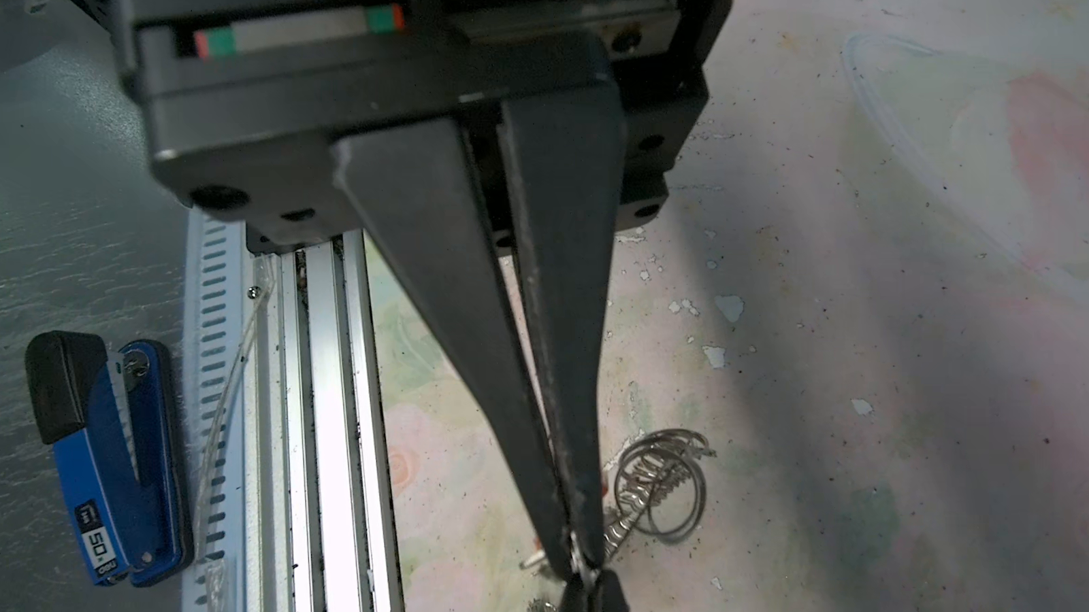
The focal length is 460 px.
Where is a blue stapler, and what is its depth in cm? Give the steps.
Pixel: (119, 473)
Edge pixels: (95, 335), (123, 578)
Apparent size = sqrt((123 - 95)^2 + (578 - 335)^2) = 245 px
Real size: about 14.6 cm
Depth = focal length * real size / apparent size = 460 * 14.6 / 245 = 27.4 cm
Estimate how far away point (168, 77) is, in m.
0.066
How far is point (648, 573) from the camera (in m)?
0.274
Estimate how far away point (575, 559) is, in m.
0.093
